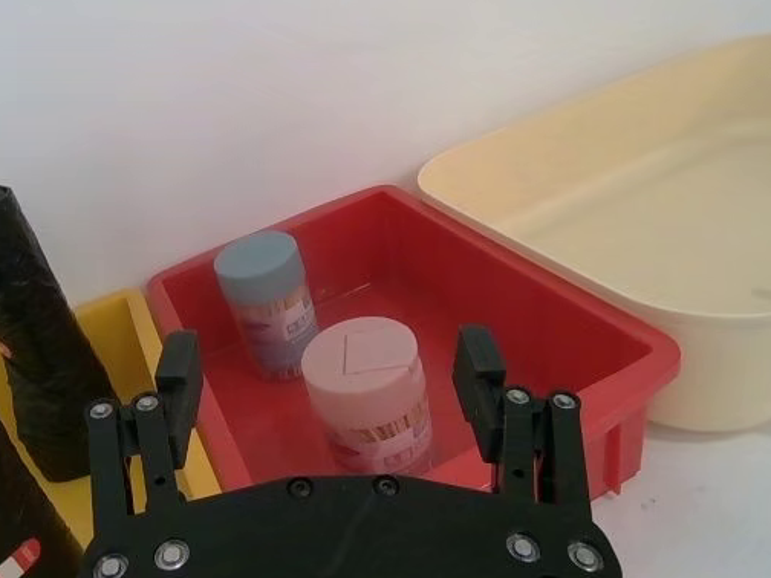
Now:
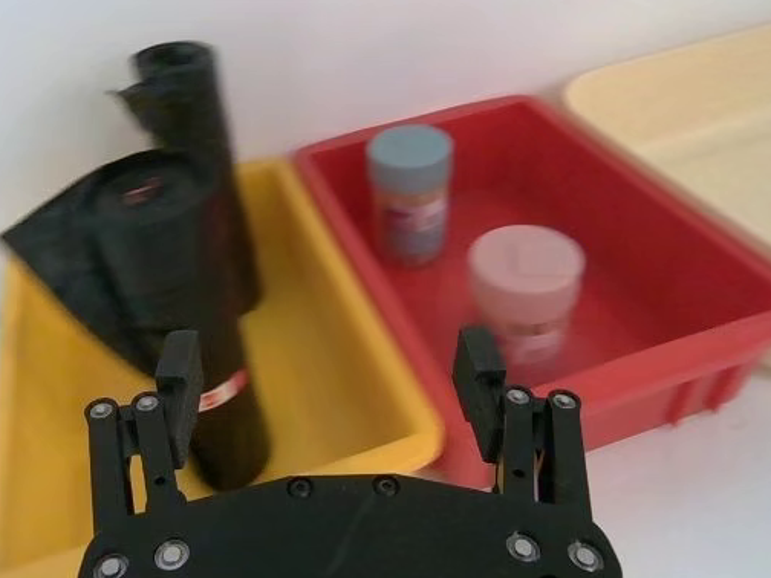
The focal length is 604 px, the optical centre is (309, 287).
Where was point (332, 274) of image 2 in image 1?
hidden
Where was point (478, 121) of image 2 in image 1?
[337, 218]
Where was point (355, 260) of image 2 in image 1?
hidden
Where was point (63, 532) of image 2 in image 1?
out of view
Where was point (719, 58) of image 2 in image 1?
[569, 123]
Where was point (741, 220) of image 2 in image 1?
[624, 273]
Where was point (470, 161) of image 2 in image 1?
[340, 259]
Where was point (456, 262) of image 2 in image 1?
hidden
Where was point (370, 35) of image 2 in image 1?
[202, 153]
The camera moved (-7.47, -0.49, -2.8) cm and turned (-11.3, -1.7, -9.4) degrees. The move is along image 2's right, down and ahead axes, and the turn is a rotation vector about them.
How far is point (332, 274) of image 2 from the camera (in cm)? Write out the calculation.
Same point in image 1: hidden, so can't triangulate
Depth ≈ 31.5 cm
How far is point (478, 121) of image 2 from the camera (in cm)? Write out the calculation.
Same point in image 1: (337, 218)
Lens distortion: small
With the camera's turn undone = (337, 218) rotated by (11.3, 1.7, 9.4) degrees = (378, 101)
Parallax in x = 378 - 478 = -100 px
Pixels from centre = 378 - 309 = 69 px
Depth = (focal length · move right - pixels from centre · move ahead) / parallax = (604 · (-7.47) - 69 · (-2.8)) / (-100) = (-4511.88 - (-193.2)) / (-100) = -4318.68 / (-100) = 43.2 cm
